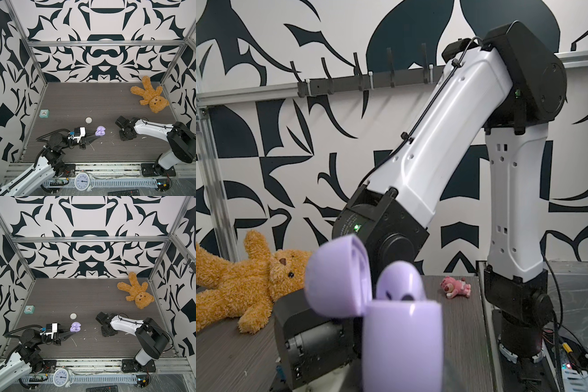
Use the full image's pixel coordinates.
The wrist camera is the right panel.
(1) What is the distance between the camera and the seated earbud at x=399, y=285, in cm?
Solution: Roughly 7.3cm.
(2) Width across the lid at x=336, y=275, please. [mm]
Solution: Around 17mm, I'd say.
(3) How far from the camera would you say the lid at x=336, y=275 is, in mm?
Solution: Depth: 75mm.
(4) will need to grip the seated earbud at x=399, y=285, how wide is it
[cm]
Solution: The seated earbud at x=399, y=285: about 1.1cm.
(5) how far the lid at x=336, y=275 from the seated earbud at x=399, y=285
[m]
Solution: It's about 0.016m.
